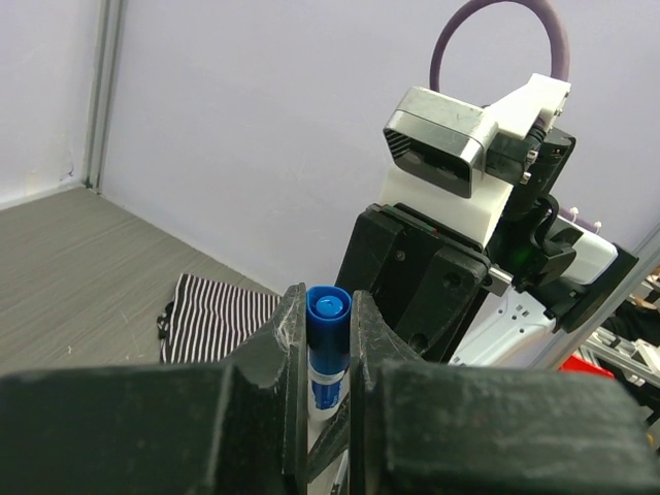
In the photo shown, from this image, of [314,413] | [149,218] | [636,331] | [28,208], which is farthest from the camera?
[636,331]

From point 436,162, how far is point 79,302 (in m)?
0.616

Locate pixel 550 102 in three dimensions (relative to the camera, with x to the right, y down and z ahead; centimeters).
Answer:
(8.7, -5.8, 15.9)

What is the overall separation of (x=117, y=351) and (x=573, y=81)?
76.2 centimetres

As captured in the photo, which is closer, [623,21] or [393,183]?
[393,183]

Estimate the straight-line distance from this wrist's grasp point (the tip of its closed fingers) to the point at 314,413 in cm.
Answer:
5.5

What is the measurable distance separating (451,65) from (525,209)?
1.511ft

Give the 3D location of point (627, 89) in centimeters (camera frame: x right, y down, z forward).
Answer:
(42.6, -23.0, 57.3)

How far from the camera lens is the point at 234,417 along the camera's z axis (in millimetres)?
42

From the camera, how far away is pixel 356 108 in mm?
689

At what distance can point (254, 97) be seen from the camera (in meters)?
0.732

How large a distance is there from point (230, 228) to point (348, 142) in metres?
0.311

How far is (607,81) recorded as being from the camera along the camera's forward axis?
1.891ft

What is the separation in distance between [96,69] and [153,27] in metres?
0.145

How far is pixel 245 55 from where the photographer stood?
707 millimetres

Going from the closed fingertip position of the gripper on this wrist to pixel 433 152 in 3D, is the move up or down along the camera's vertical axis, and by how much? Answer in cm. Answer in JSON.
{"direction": "up", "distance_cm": 5.6}

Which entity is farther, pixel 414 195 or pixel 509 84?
pixel 509 84

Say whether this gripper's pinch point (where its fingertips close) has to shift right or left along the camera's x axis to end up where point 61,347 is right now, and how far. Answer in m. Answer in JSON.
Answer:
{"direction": "left", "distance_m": 0.356}

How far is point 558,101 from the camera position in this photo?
6.25 inches

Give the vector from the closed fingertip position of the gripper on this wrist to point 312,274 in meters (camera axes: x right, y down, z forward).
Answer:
(-0.033, 0.035, 0.686)

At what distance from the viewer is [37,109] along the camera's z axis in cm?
70.8

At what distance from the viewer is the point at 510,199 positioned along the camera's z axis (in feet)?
0.797

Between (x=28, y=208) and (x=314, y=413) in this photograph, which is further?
(x=28, y=208)

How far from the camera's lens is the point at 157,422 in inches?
1.28

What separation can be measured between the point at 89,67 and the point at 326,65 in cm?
46.1

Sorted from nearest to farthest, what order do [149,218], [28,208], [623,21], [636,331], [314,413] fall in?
[314,413] < [623,21] < [28,208] < [149,218] < [636,331]

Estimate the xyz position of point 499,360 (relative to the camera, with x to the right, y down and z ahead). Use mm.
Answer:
(207, 135, 491)
